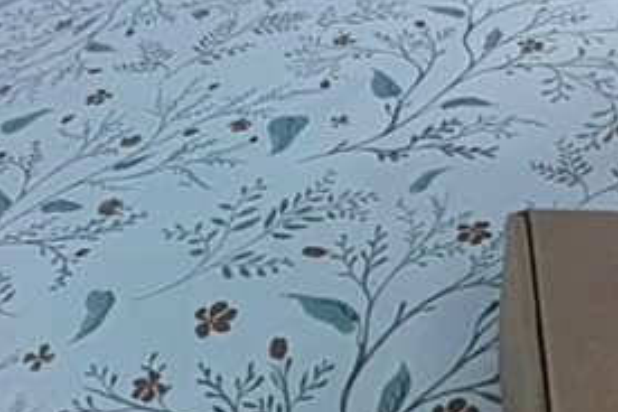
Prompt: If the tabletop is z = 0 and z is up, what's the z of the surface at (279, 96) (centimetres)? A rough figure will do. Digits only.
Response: 0

